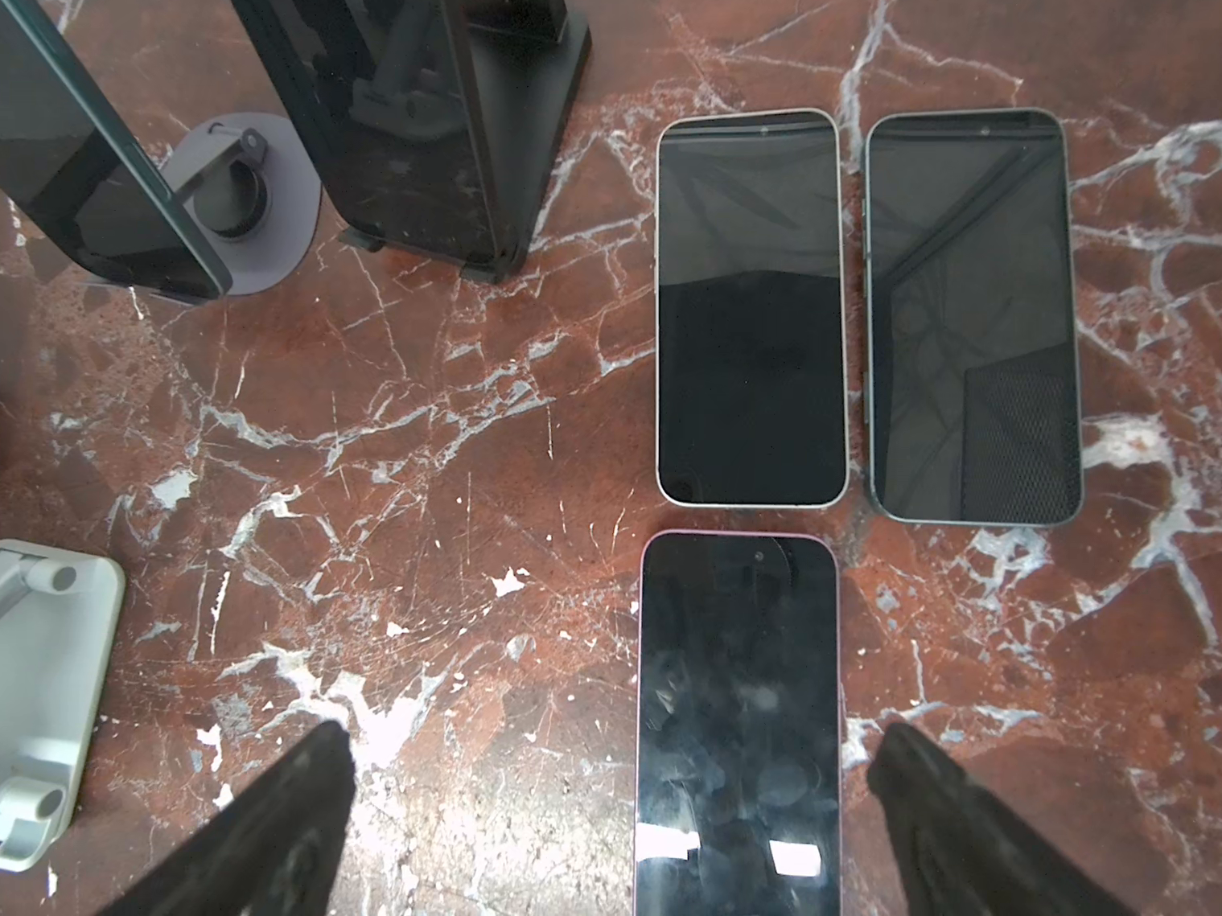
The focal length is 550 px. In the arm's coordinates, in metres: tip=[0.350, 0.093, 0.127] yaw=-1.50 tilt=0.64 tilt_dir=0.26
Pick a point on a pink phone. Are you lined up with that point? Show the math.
Pink phone: at (740, 720)
Where the gripper would land if lowered vertically: (643, 631)
Gap right in the picture ≈ 0.034 m
Gap up in the picture ≈ -0.028 m
Picture right, in the arm's axes = (cos(yaw), sin(yaw)) = (cos(-1.50), sin(-1.50)) = (0.071, -0.997)
Picture up, in the arm's axes = (-sin(yaw), cos(yaw)) = (0.997, 0.071)
Move = gap right · picture right + gap up · picture up = 0.034 · (0.071, -0.997) + (-0.028) · (0.997, 0.071) = (-0.026, -0.036) m
Target = tip + move = (0.350, 0.093) + (-0.026, -0.036) = (0.324, 0.057) m
Distance to move = √((-0.026)² + (-0.036)²) = 0.044 m
Lined up (within 0.02 m)? 0.044 ≥ 0.02, so no
